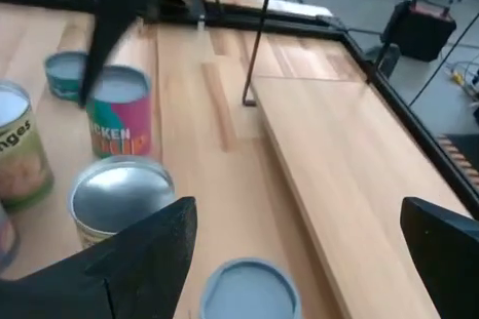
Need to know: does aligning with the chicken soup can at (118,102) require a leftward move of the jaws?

yep

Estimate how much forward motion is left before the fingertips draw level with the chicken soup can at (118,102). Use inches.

8.4

